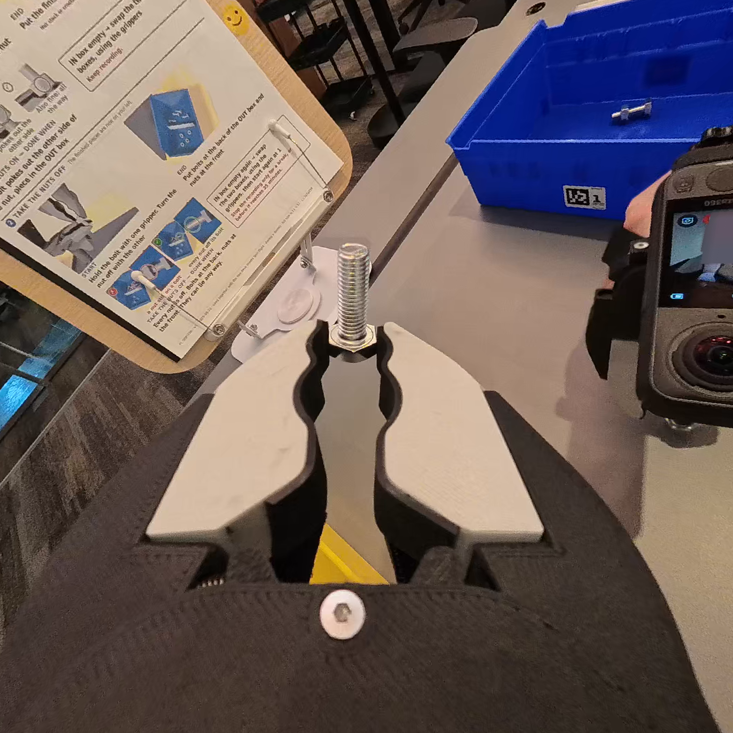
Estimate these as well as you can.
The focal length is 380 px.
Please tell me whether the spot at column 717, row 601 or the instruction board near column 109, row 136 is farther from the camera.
the instruction board near column 109, row 136
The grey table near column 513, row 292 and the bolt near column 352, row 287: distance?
13.5 inches
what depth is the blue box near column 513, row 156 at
15.2 inches
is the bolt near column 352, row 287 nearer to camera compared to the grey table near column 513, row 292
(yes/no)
yes
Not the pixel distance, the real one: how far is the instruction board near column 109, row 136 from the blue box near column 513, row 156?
15.2 inches
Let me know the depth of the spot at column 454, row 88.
26.0 inches
